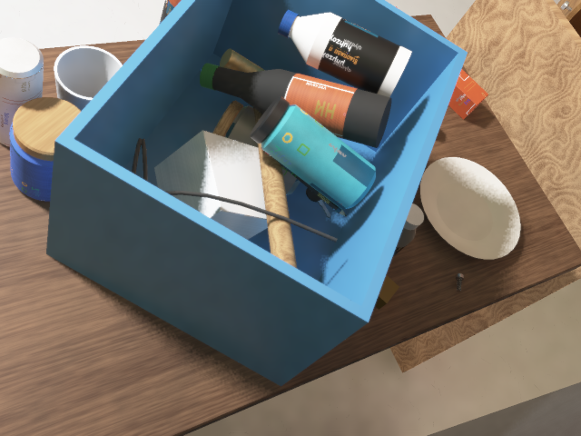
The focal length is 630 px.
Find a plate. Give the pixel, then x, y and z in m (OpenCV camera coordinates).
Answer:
(470, 208), at (0.272, -0.014, 0.946)

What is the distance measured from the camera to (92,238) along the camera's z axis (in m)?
0.62

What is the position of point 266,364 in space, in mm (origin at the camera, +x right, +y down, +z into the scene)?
(-26, 160, 682)

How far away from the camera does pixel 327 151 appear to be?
68.3cm

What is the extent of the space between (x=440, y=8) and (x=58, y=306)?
224.5 cm

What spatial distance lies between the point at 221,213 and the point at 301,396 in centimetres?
99.5

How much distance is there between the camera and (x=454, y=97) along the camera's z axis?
1.03 metres

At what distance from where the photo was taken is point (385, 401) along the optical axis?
63.52 inches

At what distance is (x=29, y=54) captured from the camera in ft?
2.11

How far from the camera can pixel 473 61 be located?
123.5 centimetres

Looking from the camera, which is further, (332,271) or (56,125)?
(332,271)

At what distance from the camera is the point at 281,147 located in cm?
67.9

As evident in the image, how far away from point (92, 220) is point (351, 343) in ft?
1.16

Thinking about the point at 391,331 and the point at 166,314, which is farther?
the point at 391,331

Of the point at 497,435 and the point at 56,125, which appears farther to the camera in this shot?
the point at 497,435

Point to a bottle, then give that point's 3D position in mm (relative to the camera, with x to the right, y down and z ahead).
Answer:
(310, 96), at (23, -139, 718)

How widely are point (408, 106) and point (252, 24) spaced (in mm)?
238

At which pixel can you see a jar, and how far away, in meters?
(37, 143), 0.638 meters

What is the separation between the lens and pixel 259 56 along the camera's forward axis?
2.895 ft

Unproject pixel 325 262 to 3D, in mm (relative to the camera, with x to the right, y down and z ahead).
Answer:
(45, 58, 809)
